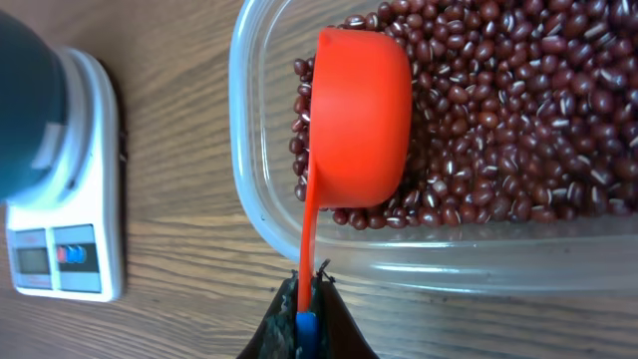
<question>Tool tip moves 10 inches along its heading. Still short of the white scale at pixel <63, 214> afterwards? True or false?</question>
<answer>False.</answer>
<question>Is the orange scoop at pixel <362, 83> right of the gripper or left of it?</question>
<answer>right</answer>
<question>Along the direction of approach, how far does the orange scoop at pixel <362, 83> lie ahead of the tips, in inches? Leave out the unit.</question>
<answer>1.1</answer>
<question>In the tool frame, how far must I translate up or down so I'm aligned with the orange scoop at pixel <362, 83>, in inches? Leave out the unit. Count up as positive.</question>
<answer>2.2</answer>
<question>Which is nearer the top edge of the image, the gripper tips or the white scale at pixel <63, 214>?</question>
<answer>The white scale at pixel <63, 214>.</answer>
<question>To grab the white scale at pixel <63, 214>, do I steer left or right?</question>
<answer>left</answer>
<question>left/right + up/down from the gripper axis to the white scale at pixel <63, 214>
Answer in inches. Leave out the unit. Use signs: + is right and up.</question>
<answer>(-8.3, -2.7)</answer>
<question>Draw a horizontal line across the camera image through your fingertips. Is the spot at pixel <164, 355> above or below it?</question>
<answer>Below.</answer>
